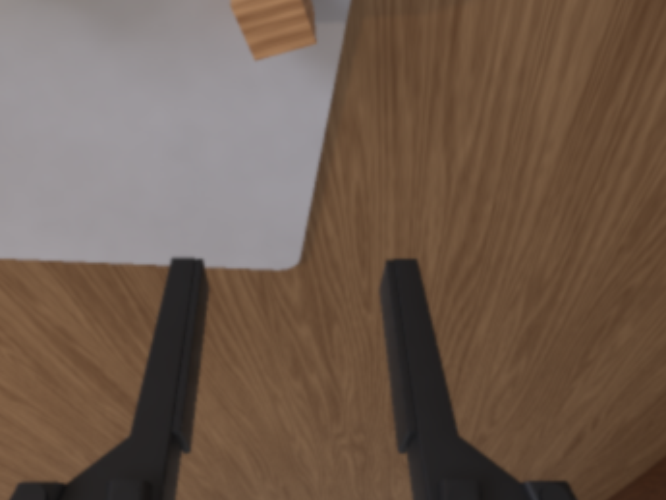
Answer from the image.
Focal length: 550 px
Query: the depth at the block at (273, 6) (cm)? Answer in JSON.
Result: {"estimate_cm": 19.0}
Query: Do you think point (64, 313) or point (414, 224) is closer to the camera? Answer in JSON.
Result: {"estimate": "point (414, 224)"}
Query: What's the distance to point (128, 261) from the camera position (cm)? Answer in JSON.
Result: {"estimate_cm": 35.9}
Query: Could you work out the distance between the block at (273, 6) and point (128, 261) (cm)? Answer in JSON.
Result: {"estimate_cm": 22.5}
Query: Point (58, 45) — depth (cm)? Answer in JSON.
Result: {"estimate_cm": 22.4}
